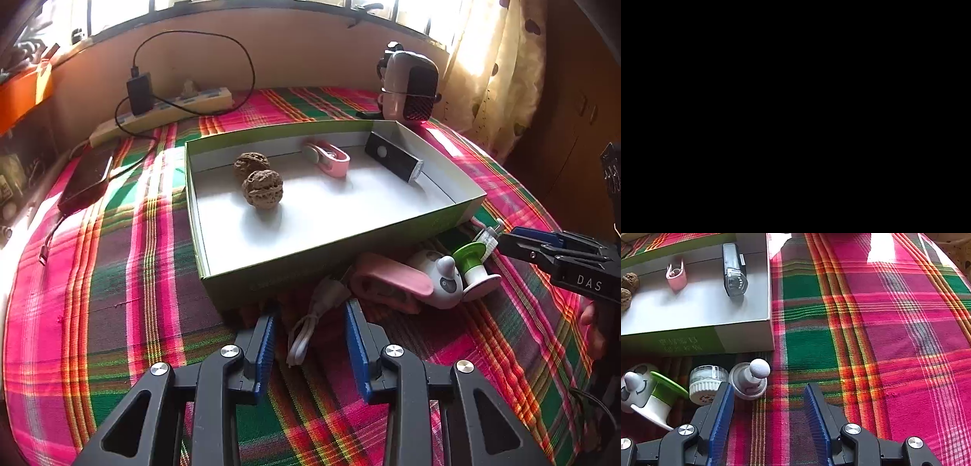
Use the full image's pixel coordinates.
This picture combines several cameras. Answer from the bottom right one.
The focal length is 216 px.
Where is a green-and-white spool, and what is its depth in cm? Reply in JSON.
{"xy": [663, 397], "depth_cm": 12.6}
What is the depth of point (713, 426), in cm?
8.0
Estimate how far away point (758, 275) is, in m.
0.224
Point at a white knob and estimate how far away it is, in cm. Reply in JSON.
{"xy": [751, 380], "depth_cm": 13.4}
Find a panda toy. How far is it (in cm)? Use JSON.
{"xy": [635, 390], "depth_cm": 13.2}
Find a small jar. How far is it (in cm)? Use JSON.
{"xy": [707, 383], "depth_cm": 12.6}
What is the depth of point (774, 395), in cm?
14.2
